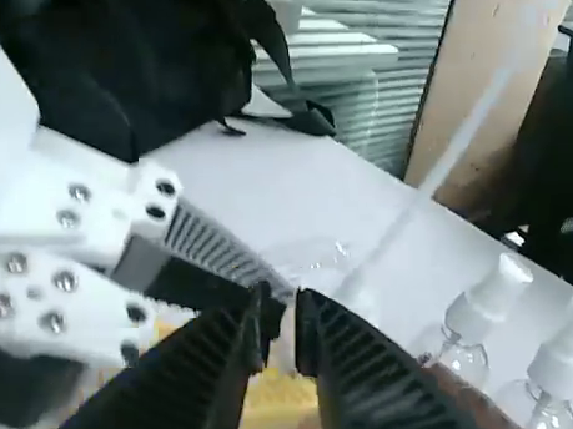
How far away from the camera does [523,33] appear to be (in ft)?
4.046

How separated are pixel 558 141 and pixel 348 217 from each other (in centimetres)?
28.3

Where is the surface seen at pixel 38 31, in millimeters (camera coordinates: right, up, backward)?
(-227, 168, -526)

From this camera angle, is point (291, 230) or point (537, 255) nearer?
point (291, 230)

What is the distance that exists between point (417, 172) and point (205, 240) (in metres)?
1.123

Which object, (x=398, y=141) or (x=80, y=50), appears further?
(x=398, y=141)

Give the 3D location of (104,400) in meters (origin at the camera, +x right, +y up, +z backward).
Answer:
(-0.028, -0.029, -0.089)

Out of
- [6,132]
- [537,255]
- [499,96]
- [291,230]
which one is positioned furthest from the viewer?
[499,96]

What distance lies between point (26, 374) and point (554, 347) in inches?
8.33

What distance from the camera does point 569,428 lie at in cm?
25.2

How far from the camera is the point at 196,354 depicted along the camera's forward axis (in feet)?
0.331

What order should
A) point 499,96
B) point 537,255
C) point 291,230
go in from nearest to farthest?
point 291,230 < point 537,255 < point 499,96

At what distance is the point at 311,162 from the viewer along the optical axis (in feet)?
2.127

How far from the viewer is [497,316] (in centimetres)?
25.8

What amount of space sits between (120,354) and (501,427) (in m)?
0.211

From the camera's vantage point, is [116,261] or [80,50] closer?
[116,261]

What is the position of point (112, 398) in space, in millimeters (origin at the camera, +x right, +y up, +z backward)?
(-27, -29, -90)

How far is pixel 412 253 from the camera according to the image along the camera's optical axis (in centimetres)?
52.6

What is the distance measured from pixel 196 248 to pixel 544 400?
18.4cm

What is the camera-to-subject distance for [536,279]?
521mm

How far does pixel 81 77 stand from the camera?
55.0 cm

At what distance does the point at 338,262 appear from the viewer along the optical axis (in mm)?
493

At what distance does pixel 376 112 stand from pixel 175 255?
1.008 m
